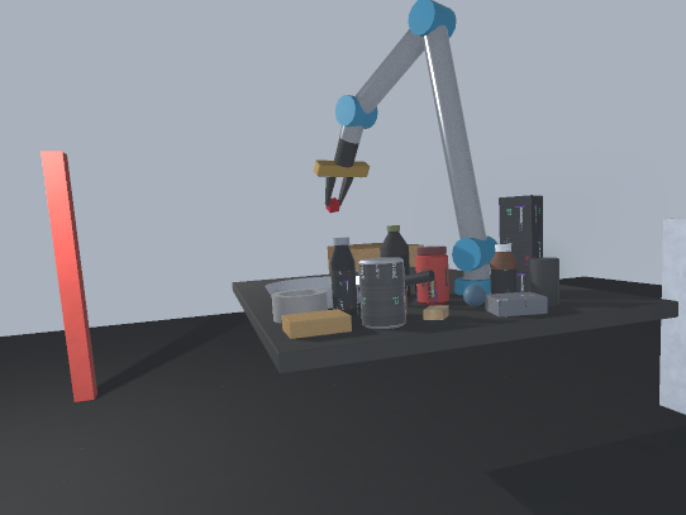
**Measured from the camera, is the box located at (317,323) farther than the bottle located at (503,271)? Write 1 for yes and 0 for no.**
0

**How far does the surface at (408,367) lie from the point of view of this shot, in millimetres? Number only.**
2886

**Compared with the surface at (470,280), is the cylinder located at (546,279) farther from the camera? Write 1 for yes and 0 for no.**
0

**Can you measure the bottle located at (503,271) to the surface at (682,461), in millimetres? Number only.**
1257

**Let me know the depth of the surface at (682,461). Give it in millimetres. Number only.**
1590

